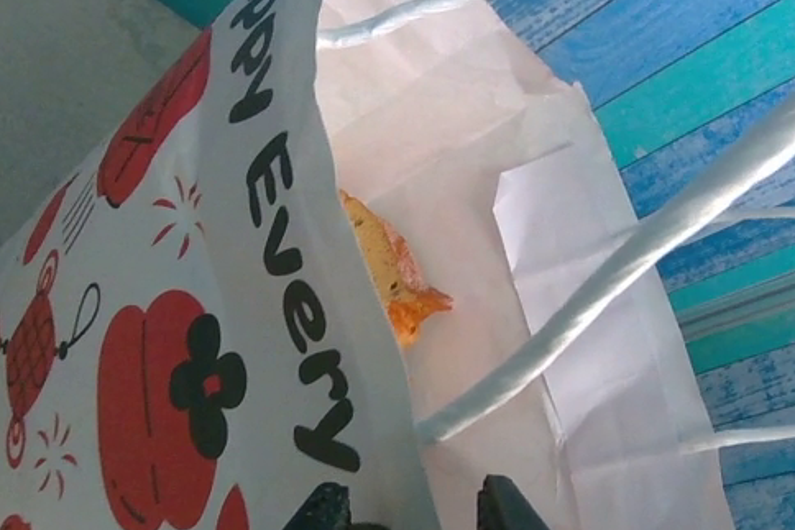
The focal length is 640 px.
the paper bag located at x=179, y=361 side relative to gripper (left/right) = left
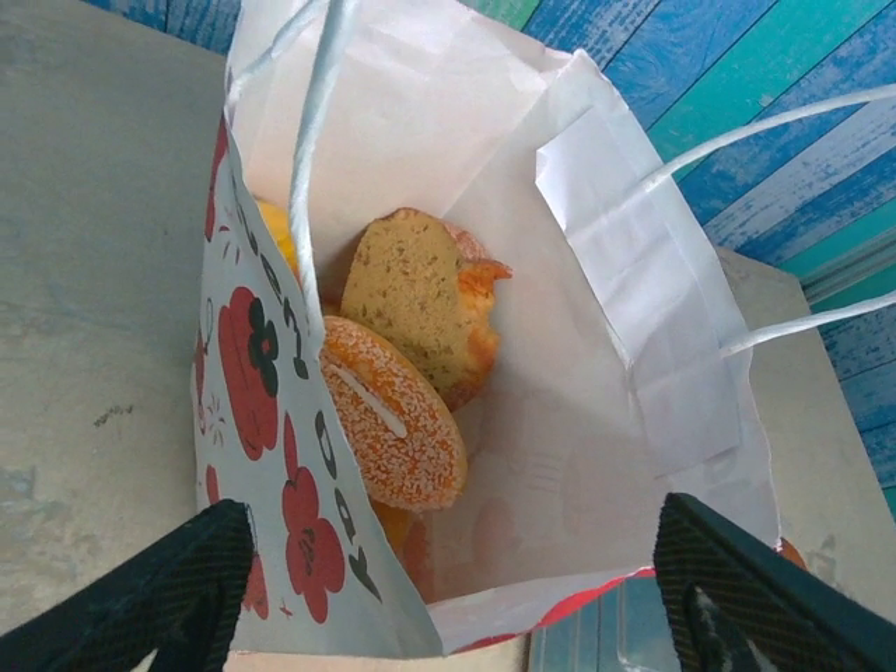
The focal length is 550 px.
the bag located at x=424, y=105 side relative to gripper (left/right) = left
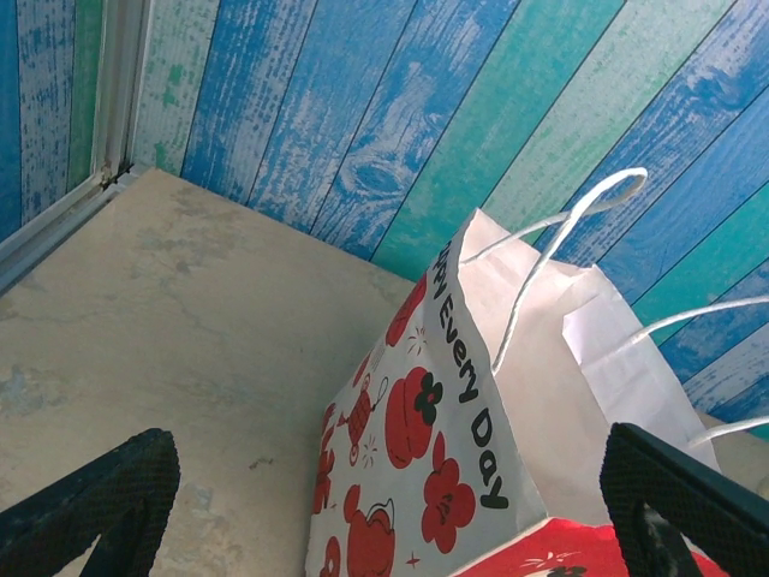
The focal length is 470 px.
the bag located at x=454, y=450 side relative to gripper (left/right) = right
